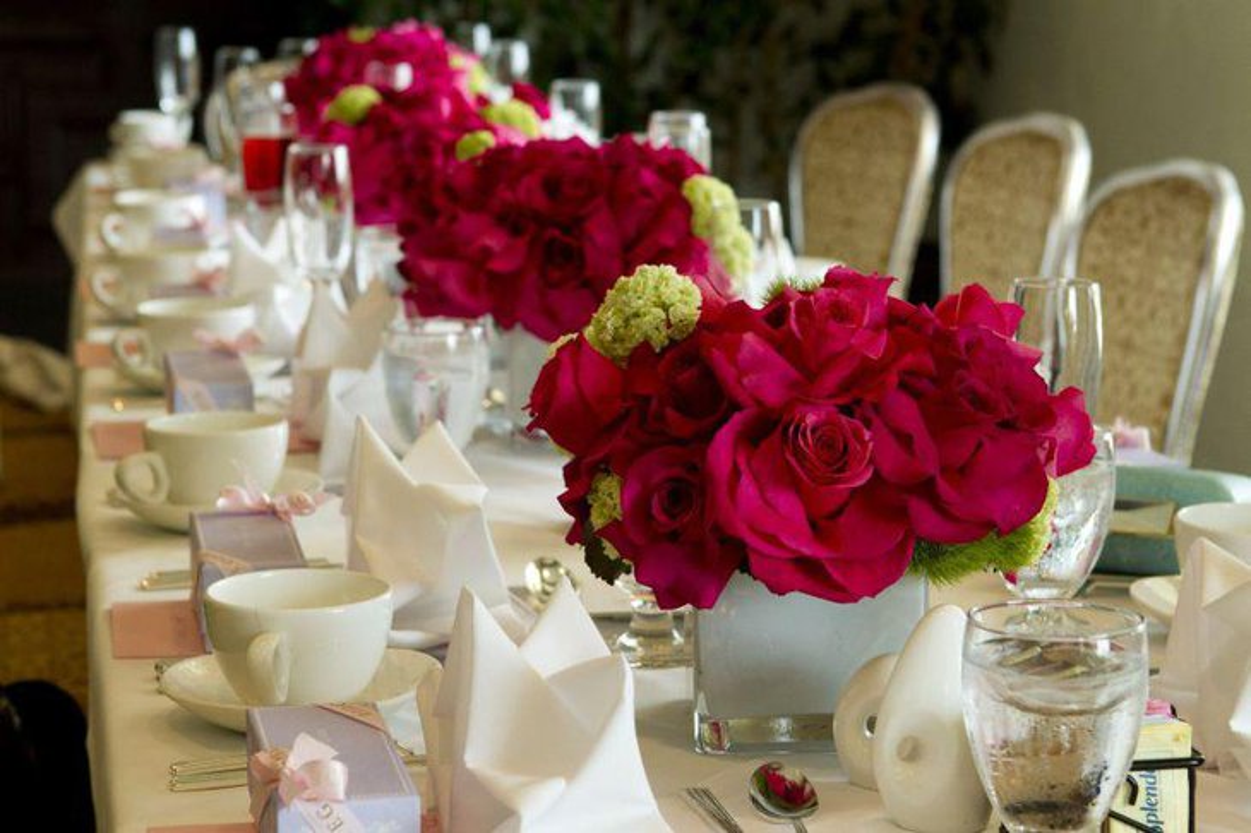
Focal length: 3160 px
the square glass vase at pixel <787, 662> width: 0.5 ft.
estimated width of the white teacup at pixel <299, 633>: 0.3 ft.
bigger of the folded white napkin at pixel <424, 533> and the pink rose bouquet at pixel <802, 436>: The pink rose bouquet.
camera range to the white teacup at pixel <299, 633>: 5.4 ft.
